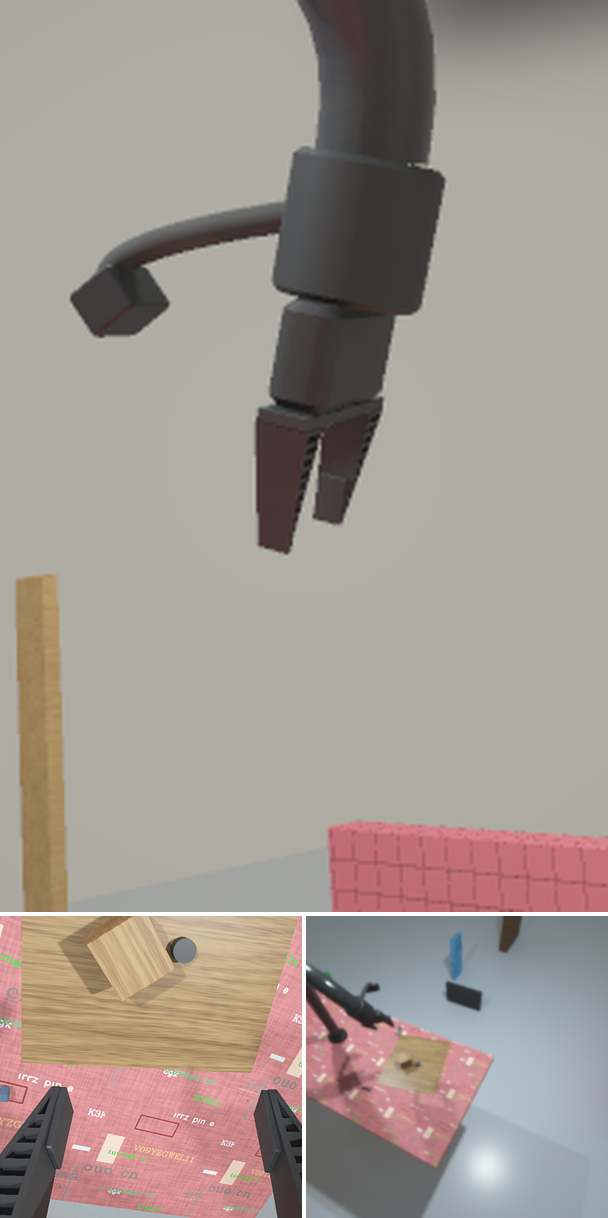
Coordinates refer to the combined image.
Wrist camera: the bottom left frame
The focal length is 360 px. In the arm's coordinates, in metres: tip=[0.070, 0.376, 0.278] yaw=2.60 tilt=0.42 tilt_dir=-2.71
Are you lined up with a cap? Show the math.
Cap: pixel (183, 949)
Going straight down, the gripper lands at: (107, 974)
Offset right in the image ≈ 0.075 m
Offset up in the image ≈ 0.010 m
Image right, in the arm's axes = (cos(yaw), sin(yaw)) = (cos(2.60), sin(2.60)) = (-0.857, 0.516)
Image up, in the arm's axes = (-sin(yaw), cos(yaw)) = (-0.516, -0.857)
Move = offset right · image right + offset up · image up = 0.075 · (-0.857, 0.516) + 0.010 · (-0.516, -0.857) = (-0.069, 0.030) m
Goal = tip + move = (0.070, 0.376) + (-0.069, 0.030) = (0.001, 0.406) m
Length of the move = √((-0.069)² + 0.030²) = 0.075 m
Lined up (within 0.02 m)? 0.075 ≥ 0.02, so no
